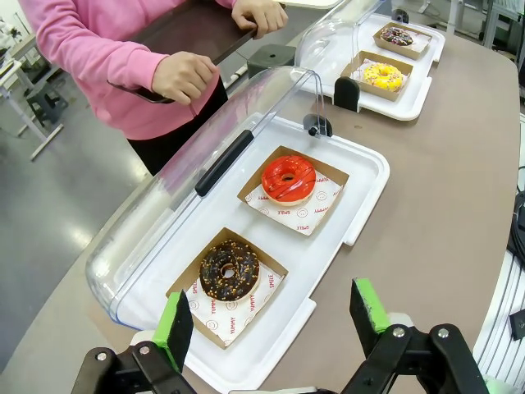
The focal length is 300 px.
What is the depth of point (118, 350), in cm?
41.3
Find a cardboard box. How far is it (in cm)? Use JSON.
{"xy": [405, 69], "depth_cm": 61.0}
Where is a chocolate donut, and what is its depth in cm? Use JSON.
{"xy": [234, 256], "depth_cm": 42.9}
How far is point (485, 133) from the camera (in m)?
0.503
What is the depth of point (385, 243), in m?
0.436
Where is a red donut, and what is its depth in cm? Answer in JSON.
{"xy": [289, 178], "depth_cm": 49.4}
